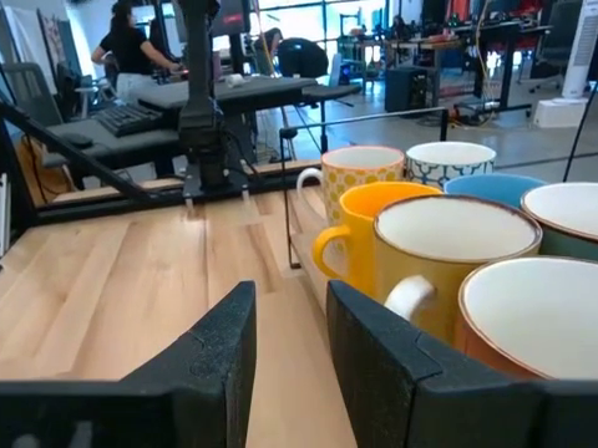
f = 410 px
- Determine the left-right offset of the reddish-brown mug at pixel (560, 316) from the fingertips. I need it in centimeters. A rough figure will do.
- Laterally, the reddish-brown mug at pixel (560, 316) lies away from the gripper tips by 12 centimeters to the right.
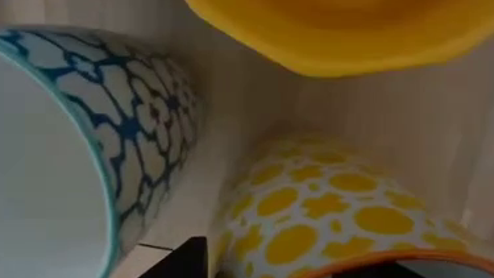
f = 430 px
- Determine the left-right offset of the blue-and-white patterned mug at pixel (12, 170) from the fingertips. I need it in centimeters. A rough figure will do.
- Laterally, the blue-and-white patterned mug at pixel (12, 170) lies away from the gripper tips by 7 centimeters to the left.
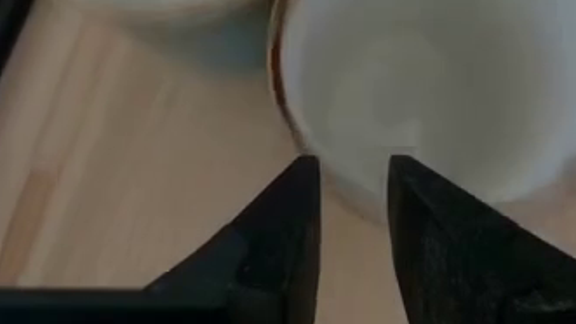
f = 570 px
- Determine the left-right offset of the cream-yellow mug at pixel (448, 51) from the fingertips. I need it in centimeters. A rough figure will do.
- Laterally, the cream-yellow mug at pixel (448, 51) lies away from the gripper tips by 3 centimeters to the right.
